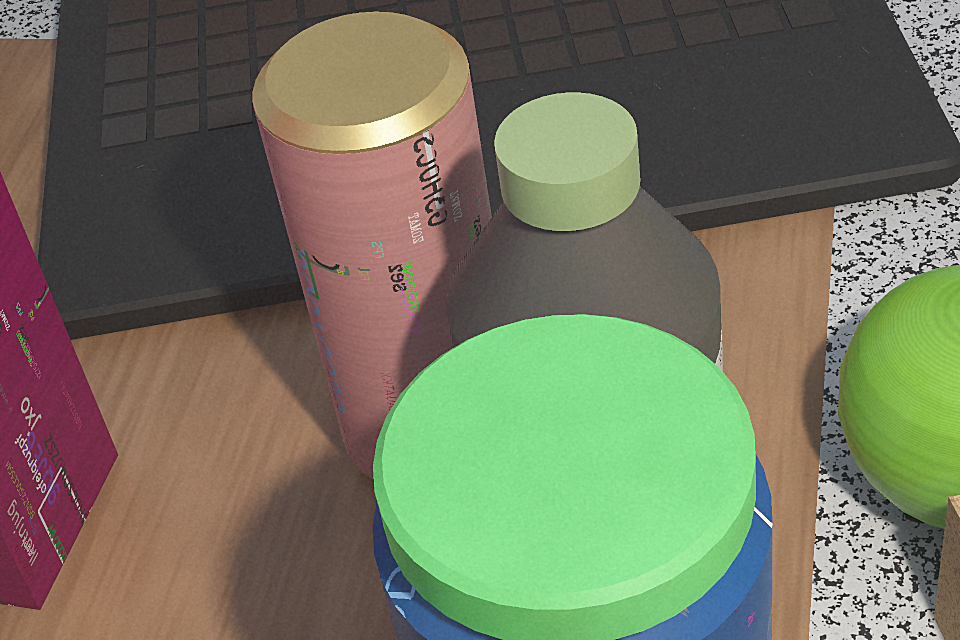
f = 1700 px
[request] For the jar at (573,491) and the can at (374,198), whose distance to the camera is larger?
[reply] can
[request] Please estimate how far the can at (374,198) lies from the jar at (573,491). Measure in inches. Just the number.
[reply] 4.9
[request] Determine whether pixel (135,181) is positioned farther from the camera than pixel (327,438).
[reply] yes
[request] Pixel (733,430) further away than pixel (358,357)?
[reply] no
[request] Tell me how much more distant pixel (44,131) is than pixel (416,405). Measure in inches. Just the number.
[reply] 12.1
